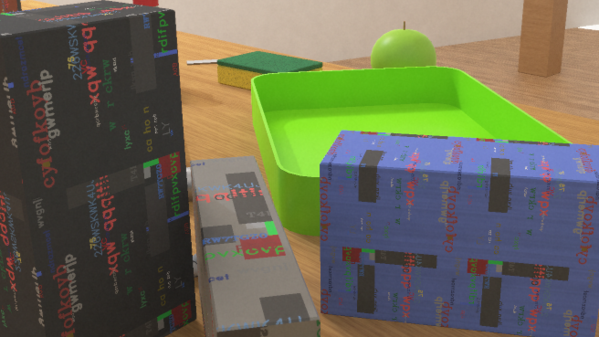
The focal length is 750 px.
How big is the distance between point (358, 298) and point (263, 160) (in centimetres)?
26.7

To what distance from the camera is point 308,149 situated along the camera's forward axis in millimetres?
699

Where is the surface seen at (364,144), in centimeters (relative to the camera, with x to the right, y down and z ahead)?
(3.7, -1.4, 42.8)

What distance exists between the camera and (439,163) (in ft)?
1.31

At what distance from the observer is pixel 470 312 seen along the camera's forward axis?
410 millimetres

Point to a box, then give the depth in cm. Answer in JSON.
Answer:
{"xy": [250, 284], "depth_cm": 29.5}

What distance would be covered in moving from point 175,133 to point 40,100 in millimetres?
79

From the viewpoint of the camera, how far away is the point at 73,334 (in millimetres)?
367

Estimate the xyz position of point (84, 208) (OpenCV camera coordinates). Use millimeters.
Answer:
(-100, 19, 356)

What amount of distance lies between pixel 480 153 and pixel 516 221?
4.5cm

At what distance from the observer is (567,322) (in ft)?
1.31

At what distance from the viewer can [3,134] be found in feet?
1.08

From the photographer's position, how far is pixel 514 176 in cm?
37.8

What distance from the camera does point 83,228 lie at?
35.8cm

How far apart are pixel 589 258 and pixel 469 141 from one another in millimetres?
94
